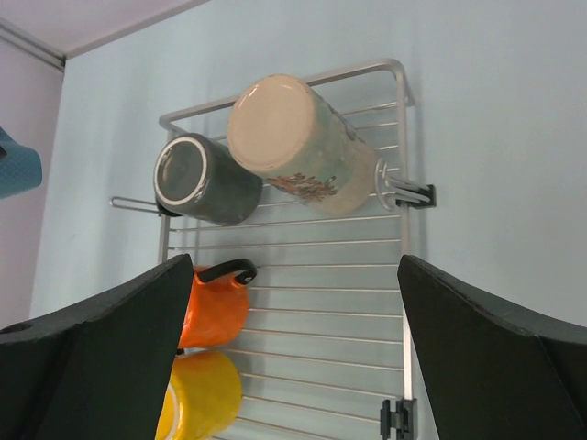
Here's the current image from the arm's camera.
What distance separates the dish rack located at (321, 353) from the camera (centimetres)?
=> The distance between the lens and the dish rack located at (321, 353) is 39.5 cm.
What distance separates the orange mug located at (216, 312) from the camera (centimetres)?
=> The distance between the lens and the orange mug located at (216, 312) is 35.4 cm.
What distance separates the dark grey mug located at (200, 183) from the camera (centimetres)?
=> The distance between the lens and the dark grey mug located at (200, 183) is 34.4 cm.
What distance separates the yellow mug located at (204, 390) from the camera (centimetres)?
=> The distance between the lens and the yellow mug located at (204, 390) is 34.4 cm.
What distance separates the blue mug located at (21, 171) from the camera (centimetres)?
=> The distance between the lens and the blue mug located at (21, 171) is 40.7 cm.
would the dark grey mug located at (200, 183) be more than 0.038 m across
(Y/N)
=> Y.
